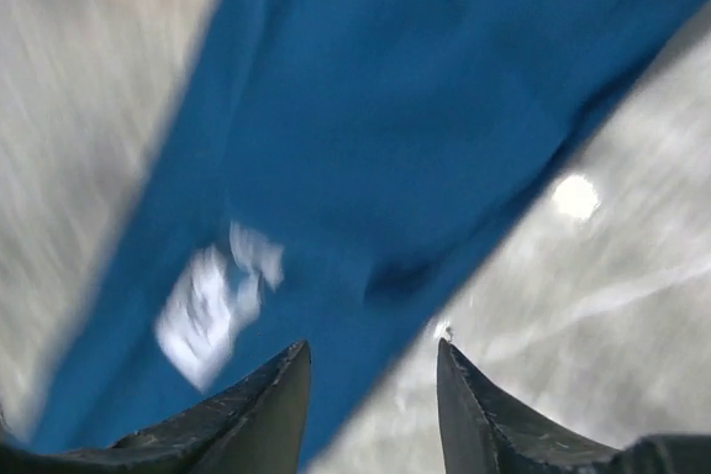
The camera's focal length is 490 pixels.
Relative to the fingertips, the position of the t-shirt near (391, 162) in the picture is higher.
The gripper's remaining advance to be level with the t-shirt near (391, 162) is 4.9 in.
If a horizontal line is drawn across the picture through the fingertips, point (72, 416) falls below it.
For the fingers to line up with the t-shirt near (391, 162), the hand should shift 0.2 in right.
